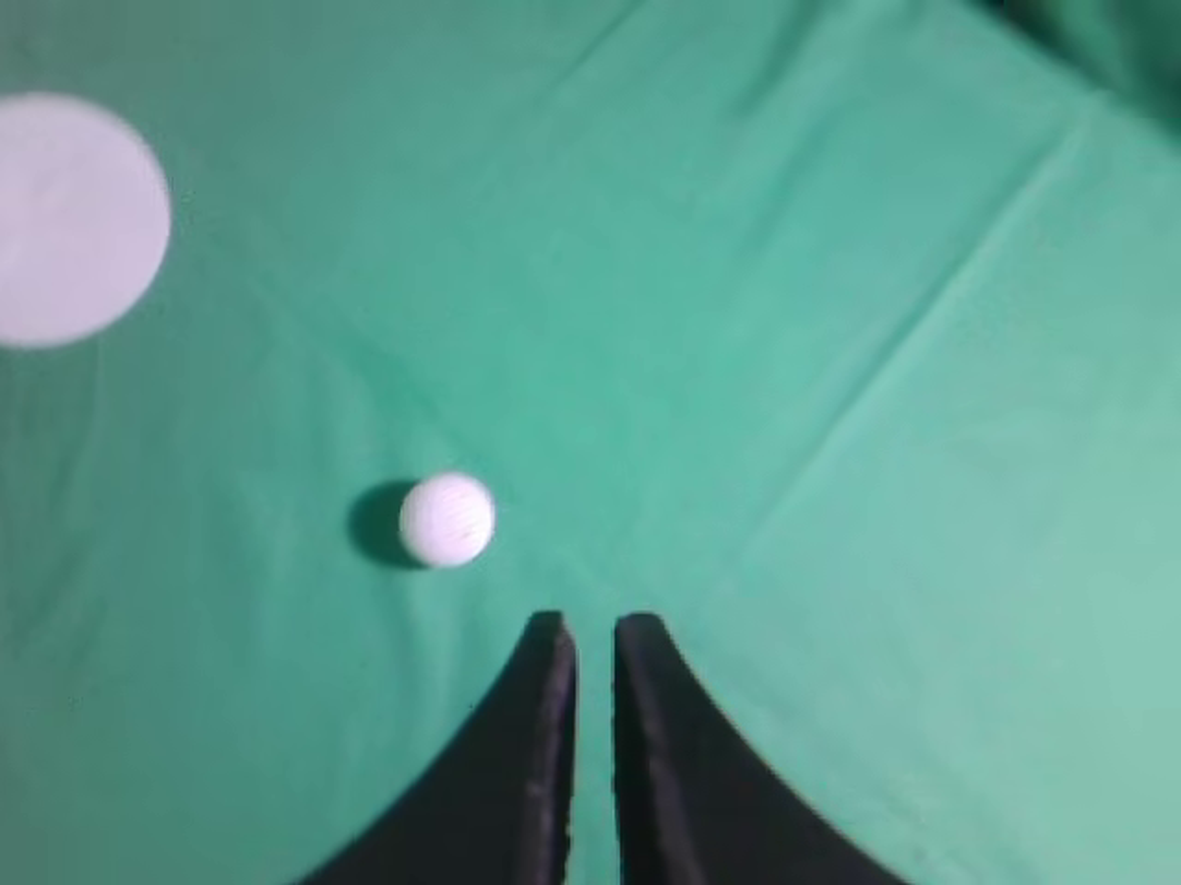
would the small white dimpled golf ball at <449, 511> be more than 8 cm across
Return a boolean.
=> false
From where this photo was taken, how far away is the small white dimpled golf ball at <449, 511>?
=> approx. 38.9 cm
